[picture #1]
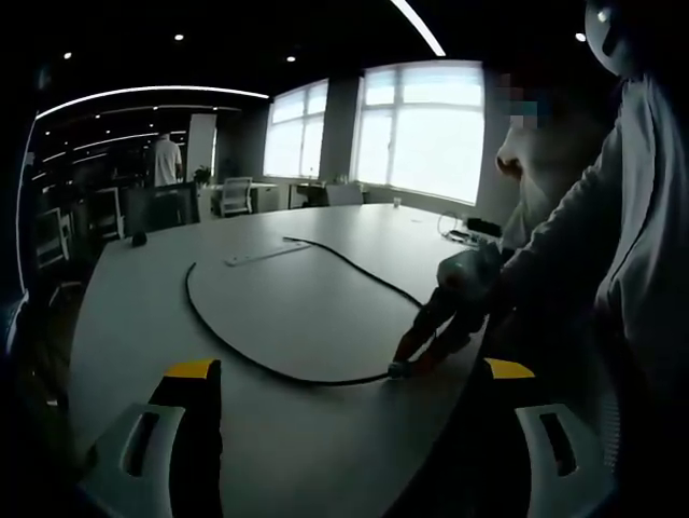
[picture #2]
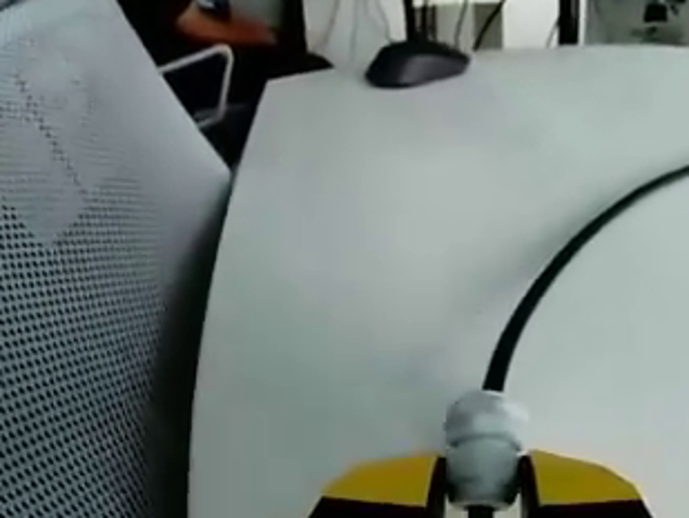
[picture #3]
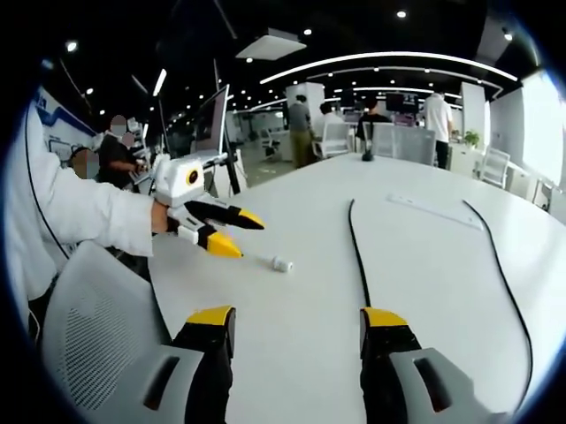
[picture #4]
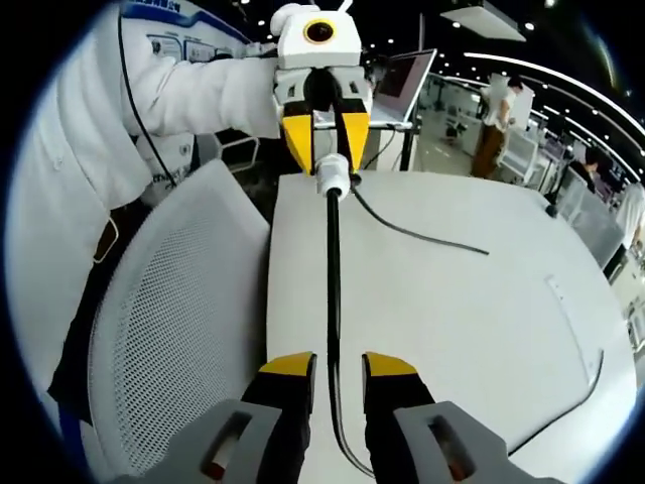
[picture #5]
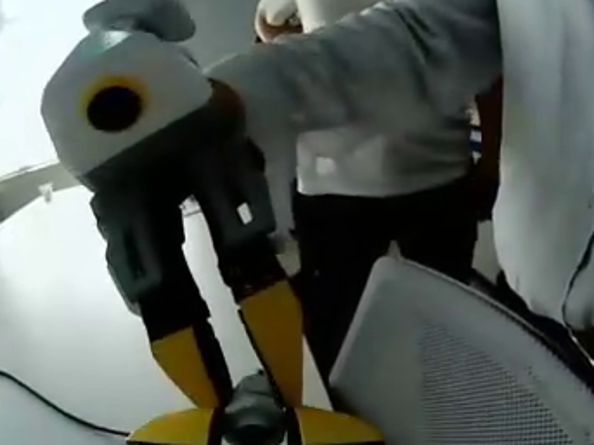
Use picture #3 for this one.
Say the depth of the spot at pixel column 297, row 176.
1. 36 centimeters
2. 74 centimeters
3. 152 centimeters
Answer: 2
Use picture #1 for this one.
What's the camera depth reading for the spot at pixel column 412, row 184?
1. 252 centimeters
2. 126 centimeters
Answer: 1
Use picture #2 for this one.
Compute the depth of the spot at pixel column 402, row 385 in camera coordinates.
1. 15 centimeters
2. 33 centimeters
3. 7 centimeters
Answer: 1
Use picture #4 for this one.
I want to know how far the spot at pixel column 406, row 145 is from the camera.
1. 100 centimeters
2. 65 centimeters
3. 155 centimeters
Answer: 2
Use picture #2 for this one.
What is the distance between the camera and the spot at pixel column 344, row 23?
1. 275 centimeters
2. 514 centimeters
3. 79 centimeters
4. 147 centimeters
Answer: 4
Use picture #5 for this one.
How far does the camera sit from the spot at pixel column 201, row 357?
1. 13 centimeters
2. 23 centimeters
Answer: 1
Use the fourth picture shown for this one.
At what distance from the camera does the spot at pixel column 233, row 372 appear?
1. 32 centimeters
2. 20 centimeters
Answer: 2
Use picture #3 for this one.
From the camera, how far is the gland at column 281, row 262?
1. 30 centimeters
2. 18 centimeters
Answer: 1
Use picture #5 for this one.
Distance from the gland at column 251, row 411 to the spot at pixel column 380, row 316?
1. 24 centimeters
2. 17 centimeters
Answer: 1
